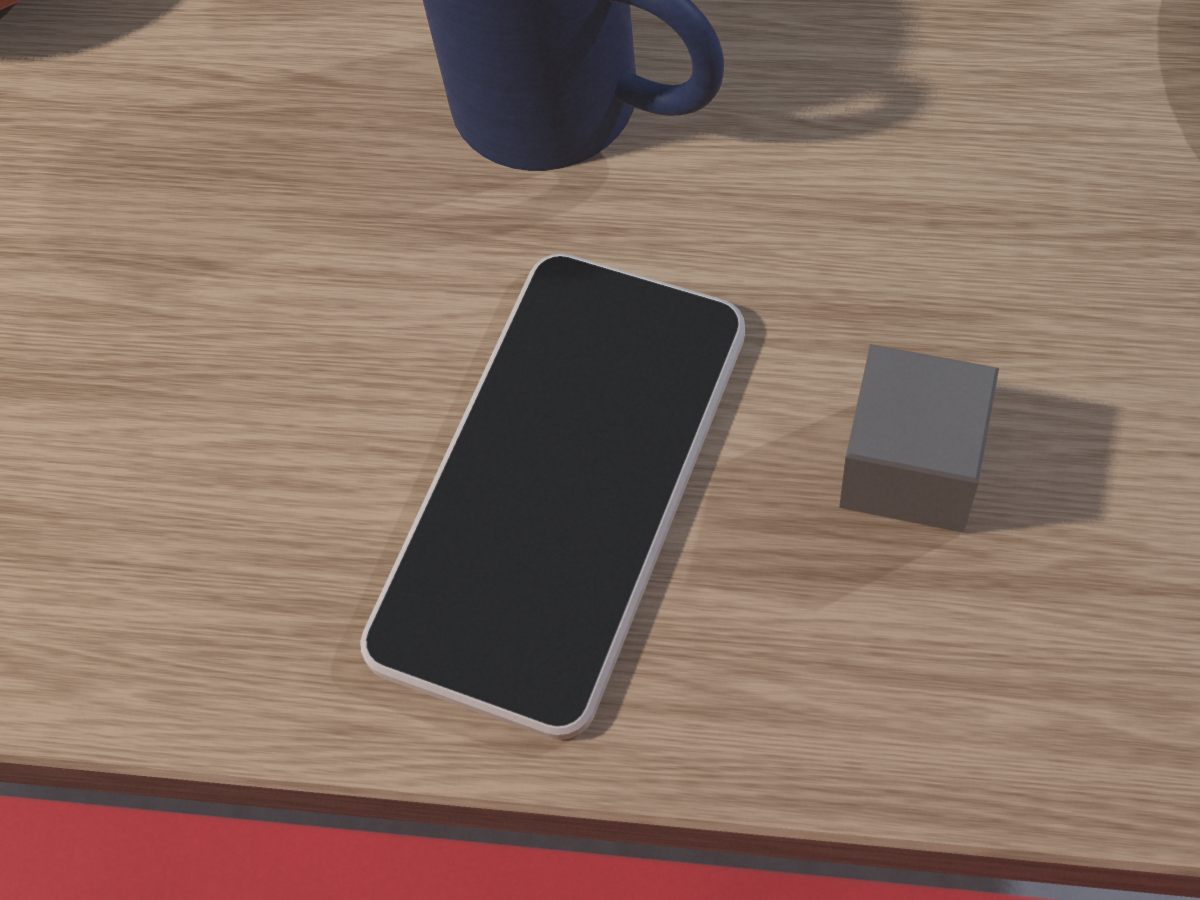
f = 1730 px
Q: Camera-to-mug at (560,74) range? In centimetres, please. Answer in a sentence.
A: In this image, the depth of the mug at (560,74) is roughly 54.0 centimetres.
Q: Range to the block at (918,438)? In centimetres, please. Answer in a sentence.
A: The distance from the camera to the block at (918,438) is 48.9 centimetres.
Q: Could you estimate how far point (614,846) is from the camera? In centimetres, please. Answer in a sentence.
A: The distance from the camera to point (614,846) is 127.1 centimetres.
